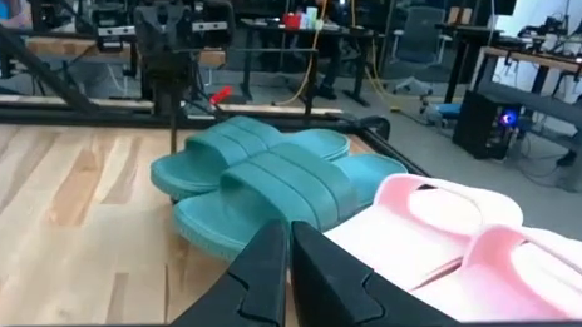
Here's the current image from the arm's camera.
[request] Pixel (261, 36) nearer to the lens than pixel (260, 154)?
[A] Yes
[B] No
[reply] [B] No
[request] Is the distance from the camera to pixel (195, 252) smaller than the distance from the camera to pixel (427, 89)?
[A] Yes
[B] No
[reply] [A] Yes
[request] How far away does pixel (448, 290) sit from the point where this was shot?
[A] 0.321 meters
[B] 0.530 meters
[C] 0.875 meters
[reply] [A] 0.321 meters
[request] For pixel (187, 303) and pixel (571, 69), whose distance to the camera is larger?
[A] pixel (571, 69)
[B] pixel (187, 303)
[reply] [A] pixel (571, 69)
[request] Length of the straight line joining pixel (260, 154) and pixel (427, 89)?
[A] 4.833 meters
[B] 10.594 meters
[reply] [A] 4.833 meters
[request] How much distance lies between pixel (261, 36) and pixel (448, 290), point to point?
[A] 4.179 meters
[B] 2.926 meters
[reply] [A] 4.179 meters
